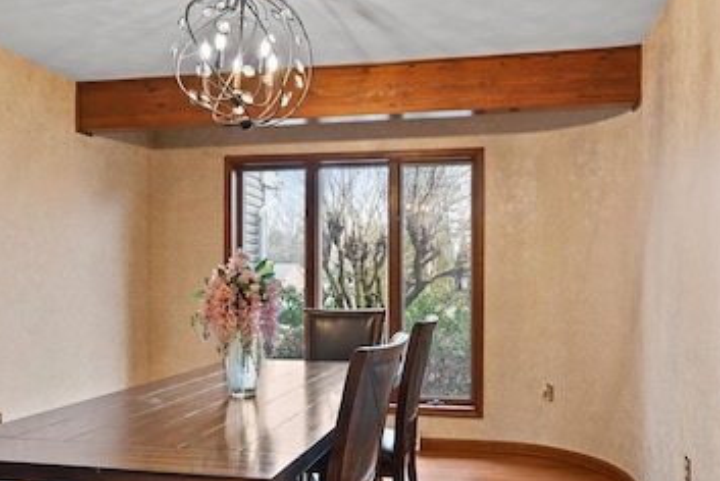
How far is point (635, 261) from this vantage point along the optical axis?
12.3 ft

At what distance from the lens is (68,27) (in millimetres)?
3374

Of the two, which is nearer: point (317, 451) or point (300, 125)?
point (317, 451)

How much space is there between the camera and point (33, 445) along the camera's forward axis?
173cm

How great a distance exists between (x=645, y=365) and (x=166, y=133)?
146 inches

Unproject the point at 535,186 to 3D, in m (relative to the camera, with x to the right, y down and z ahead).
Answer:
(1.18, -0.36, 4.52)

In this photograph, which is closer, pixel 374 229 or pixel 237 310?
pixel 237 310

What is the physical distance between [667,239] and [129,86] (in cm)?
321

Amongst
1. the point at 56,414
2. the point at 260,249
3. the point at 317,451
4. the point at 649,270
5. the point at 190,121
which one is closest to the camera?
the point at 317,451

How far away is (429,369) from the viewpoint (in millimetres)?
4710

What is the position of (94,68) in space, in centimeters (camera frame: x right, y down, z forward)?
(-155, -100, 403)

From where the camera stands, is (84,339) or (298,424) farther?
(84,339)

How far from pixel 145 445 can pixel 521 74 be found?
285 centimetres

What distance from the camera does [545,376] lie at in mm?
4406

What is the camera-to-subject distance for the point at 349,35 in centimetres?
347

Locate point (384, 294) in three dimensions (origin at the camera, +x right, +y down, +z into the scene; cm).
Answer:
(17, 39, 475)

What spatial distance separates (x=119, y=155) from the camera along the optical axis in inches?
187

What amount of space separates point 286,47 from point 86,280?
1976 mm

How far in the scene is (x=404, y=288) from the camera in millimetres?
4732

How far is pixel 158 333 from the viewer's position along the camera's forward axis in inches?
198

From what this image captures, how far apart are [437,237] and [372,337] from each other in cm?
129

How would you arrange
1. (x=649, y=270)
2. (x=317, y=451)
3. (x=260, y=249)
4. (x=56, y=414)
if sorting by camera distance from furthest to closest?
(x=260, y=249)
(x=649, y=270)
(x=56, y=414)
(x=317, y=451)

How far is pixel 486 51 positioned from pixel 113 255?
2775mm
